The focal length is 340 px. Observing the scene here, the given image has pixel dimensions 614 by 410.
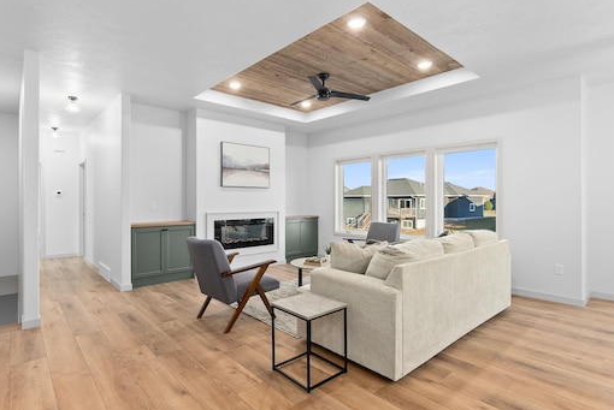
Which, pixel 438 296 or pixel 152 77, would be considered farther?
pixel 152 77

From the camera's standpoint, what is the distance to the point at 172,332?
10.4 ft

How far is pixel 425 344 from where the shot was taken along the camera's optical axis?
261 centimetres

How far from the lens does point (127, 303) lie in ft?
13.1

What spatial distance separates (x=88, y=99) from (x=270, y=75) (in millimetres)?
2711

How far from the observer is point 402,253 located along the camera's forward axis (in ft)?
8.38

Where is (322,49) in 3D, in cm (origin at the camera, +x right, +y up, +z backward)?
(15, 168, -361)

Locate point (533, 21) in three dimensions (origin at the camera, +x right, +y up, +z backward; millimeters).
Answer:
(1851, 1516, -2856)

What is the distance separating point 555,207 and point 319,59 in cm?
338

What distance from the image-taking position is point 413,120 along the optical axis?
18.3ft

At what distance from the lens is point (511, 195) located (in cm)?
469

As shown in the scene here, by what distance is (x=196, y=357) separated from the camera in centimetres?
268

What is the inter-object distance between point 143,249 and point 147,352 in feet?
7.75

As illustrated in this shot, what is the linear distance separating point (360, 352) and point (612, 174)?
13.3ft

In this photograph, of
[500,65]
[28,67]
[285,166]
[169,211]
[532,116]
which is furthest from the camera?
[285,166]

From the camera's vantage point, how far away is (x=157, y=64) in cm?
354

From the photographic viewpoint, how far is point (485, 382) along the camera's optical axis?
2.45 metres

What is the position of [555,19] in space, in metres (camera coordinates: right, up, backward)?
(2.02, 1.52, -2.85)

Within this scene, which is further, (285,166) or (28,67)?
(285,166)

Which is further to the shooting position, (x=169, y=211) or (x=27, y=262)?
(x=169, y=211)

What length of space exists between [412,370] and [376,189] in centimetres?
404

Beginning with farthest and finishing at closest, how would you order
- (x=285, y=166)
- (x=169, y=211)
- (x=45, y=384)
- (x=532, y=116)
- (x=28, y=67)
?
1. (x=285, y=166)
2. (x=169, y=211)
3. (x=532, y=116)
4. (x=28, y=67)
5. (x=45, y=384)

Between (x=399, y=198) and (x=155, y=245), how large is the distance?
4.08 m
